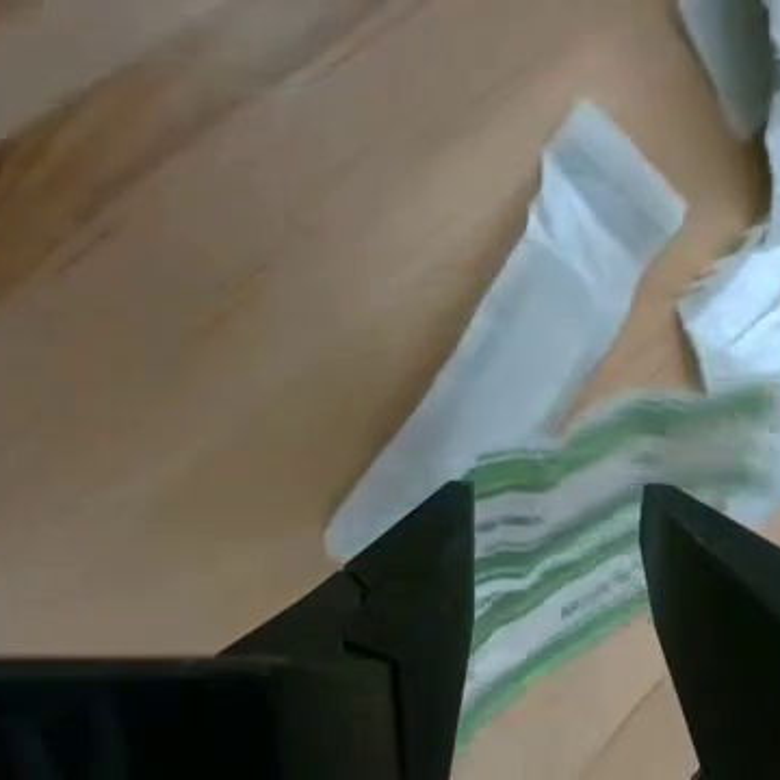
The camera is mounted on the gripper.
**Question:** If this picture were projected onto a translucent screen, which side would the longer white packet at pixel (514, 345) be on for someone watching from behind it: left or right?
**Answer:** Left.

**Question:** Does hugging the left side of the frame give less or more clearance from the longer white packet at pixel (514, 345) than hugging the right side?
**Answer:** More.

